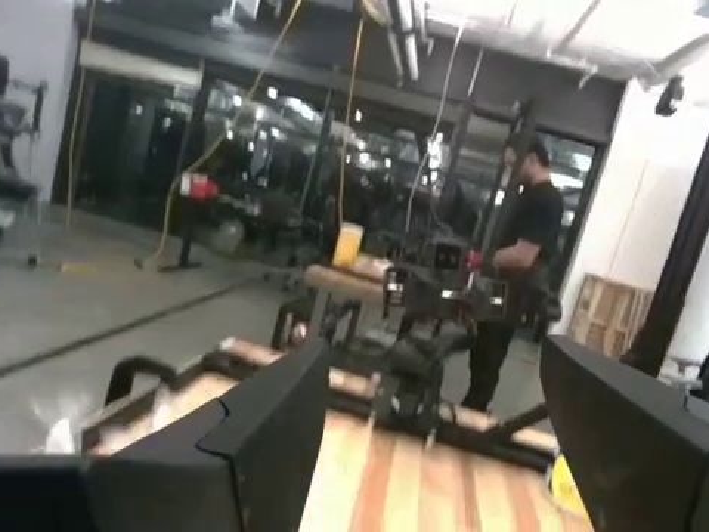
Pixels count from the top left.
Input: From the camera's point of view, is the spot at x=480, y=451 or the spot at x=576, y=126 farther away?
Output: The spot at x=576, y=126
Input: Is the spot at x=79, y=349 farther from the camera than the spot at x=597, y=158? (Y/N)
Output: N
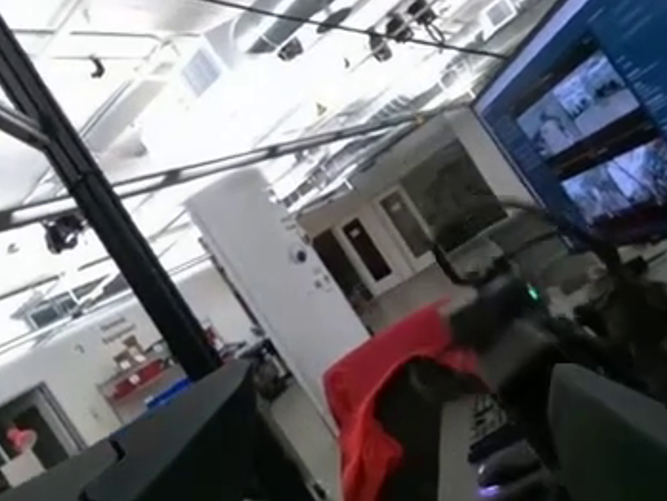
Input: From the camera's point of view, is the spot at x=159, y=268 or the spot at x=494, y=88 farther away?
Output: The spot at x=494, y=88
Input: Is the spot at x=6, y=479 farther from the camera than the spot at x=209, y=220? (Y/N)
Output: N
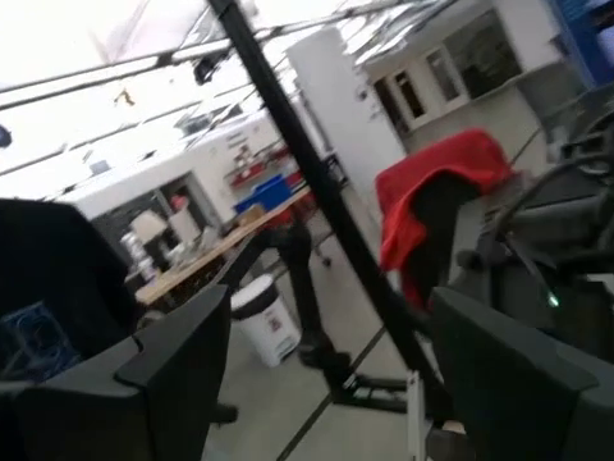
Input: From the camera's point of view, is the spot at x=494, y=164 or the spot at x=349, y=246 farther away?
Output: The spot at x=494, y=164
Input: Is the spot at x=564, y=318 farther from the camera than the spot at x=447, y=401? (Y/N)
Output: N
